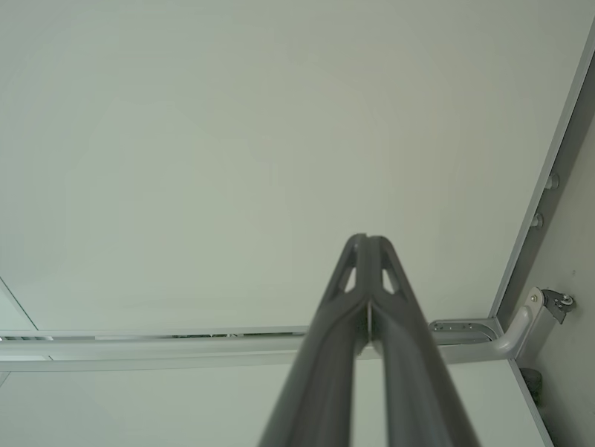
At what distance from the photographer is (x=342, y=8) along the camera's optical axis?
0.503 m

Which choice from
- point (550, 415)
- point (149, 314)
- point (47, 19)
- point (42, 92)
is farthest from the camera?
point (149, 314)

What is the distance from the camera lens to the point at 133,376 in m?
0.784

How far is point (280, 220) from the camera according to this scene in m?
0.721

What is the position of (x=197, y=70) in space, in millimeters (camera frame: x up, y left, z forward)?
(232, 148, 571)

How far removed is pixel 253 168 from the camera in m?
0.660

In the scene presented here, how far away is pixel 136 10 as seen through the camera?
531 millimetres

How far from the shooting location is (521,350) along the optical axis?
2.566 feet

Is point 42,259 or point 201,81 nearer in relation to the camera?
point 201,81

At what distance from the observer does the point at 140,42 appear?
55.5 cm

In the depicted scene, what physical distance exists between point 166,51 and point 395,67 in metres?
0.343

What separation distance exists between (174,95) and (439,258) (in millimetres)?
586

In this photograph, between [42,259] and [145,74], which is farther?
[42,259]

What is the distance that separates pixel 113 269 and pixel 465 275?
748 millimetres

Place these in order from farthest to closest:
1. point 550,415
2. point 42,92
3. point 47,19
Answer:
point 550,415 > point 42,92 > point 47,19

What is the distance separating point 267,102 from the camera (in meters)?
0.592

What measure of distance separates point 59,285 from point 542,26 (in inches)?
40.36

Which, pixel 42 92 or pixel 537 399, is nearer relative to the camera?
pixel 42 92

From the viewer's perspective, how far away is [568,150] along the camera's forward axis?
0.626 meters

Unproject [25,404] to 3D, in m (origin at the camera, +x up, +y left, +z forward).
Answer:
(-0.344, 0.512, 0.757)

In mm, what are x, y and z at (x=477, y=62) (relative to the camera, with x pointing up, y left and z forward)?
(250, -278, 519)

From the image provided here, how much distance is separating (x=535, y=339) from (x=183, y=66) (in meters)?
0.885

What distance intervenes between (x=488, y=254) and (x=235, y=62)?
0.615m
